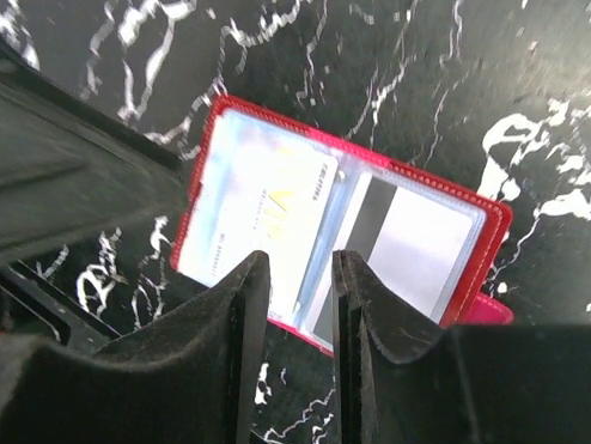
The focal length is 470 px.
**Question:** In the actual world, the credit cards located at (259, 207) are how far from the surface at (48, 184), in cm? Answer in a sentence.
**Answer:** I'd say 10.5 cm.

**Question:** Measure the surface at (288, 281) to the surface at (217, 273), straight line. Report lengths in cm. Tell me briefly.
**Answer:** Looks like 4.2 cm.

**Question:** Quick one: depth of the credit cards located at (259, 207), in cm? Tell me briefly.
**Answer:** 23.9 cm from the camera.

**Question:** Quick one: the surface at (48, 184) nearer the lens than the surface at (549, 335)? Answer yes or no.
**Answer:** No

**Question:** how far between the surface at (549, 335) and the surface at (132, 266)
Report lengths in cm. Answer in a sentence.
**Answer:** It's about 29.3 cm.

